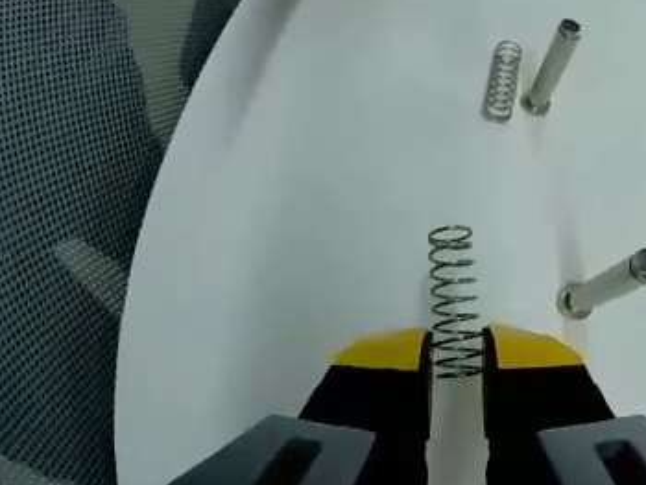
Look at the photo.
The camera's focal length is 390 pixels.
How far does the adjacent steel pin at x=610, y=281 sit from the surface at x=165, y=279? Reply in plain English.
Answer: Taking depth into account, the surface at x=165, y=279 and the adjacent steel pin at x=610, y=281 are 18.2 centimeters apart.
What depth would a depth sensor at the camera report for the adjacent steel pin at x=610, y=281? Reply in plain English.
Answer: The camera sees the adjacent steel pin at x=610, y=281 at a depth of 10.6 centimeters.
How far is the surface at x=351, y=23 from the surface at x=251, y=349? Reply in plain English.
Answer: The estimated distance from the surface at x=251, y=349 to the surface at x=351, y=23 is 19.3 centimeters.
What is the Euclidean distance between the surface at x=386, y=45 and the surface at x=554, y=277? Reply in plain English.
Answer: From the surface at x=386, y=45 to the surface at x=554, y=277 it is 15.8 centimeters.
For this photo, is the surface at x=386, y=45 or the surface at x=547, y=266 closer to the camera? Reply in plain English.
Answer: In the comparison between the surface at x=386, y=45 and the surface at x=547, y=266, the closer to the camera is the surface at x=547, y=266.
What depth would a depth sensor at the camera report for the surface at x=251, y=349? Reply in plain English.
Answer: Measured from the camera, the surface at x=251, y=349 is 15.7 centimeters away.
